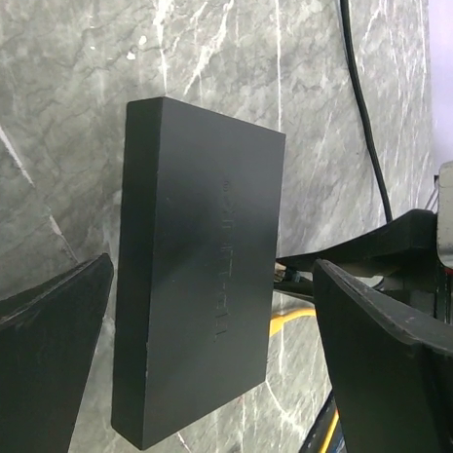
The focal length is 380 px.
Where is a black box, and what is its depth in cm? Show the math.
Location: (204, 169)
Edges: (187, 425), (206, 110)
Span in pixels = √((206 - 187)² + (425 - 110)²) = 316 px
Actual span ≈ 15.7 cm
Distance from the camera = focal length × actual span / span in pixels = 380 × 15.7 / 316 = 18.9 cm
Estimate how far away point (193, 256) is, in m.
0.183
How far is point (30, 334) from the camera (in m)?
0.090
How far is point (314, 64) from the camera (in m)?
0.302
